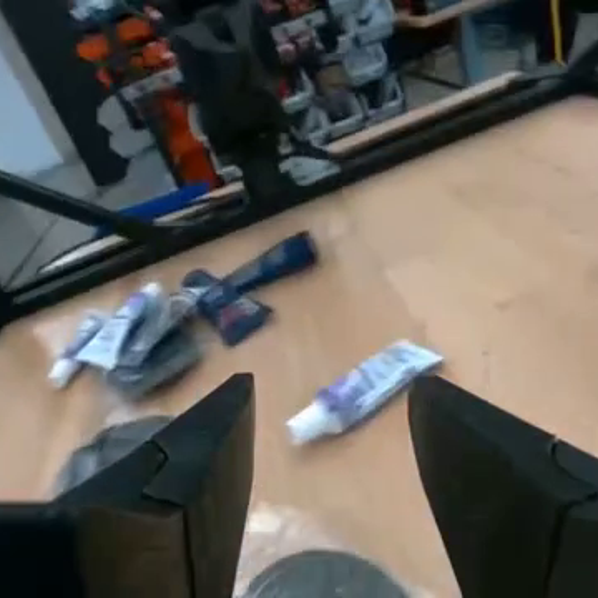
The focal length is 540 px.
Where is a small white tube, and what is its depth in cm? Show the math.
Location: (362, 391)
Edge pixels: (291, 440), (426, 348)
Apparent size = sqrt((426 - 291)^2 + (440 - 348)^2) = 163 px
Actual size ≈ 9.8 cm
Distance = focal length * actual size / apparent size = 540 * 9.8 / 163 = 32.5 cm
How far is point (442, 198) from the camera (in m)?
0.51
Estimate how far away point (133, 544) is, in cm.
4.4
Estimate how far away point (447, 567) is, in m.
0.22
